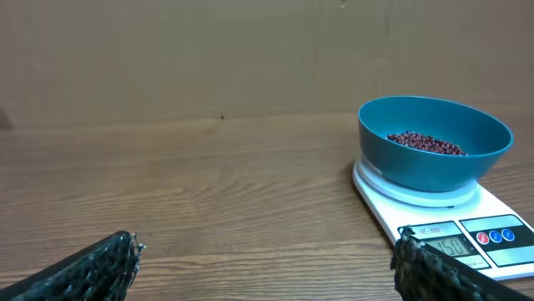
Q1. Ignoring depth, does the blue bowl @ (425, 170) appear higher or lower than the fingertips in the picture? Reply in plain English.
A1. In the picture, the blue bowl @ (425, 170) appears higher than the fingertips.

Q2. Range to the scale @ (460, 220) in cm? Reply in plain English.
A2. About 29.7cm.

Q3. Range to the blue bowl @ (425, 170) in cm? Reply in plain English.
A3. About 28.5cm.

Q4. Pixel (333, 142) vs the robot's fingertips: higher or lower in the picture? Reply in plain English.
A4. Pixel (333, 142) is higher in the picture.

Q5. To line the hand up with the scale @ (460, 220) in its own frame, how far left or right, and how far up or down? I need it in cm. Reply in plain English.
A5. Go 21.4cm right and 12.7cm down.

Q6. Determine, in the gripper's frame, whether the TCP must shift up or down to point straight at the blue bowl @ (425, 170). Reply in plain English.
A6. Go down.

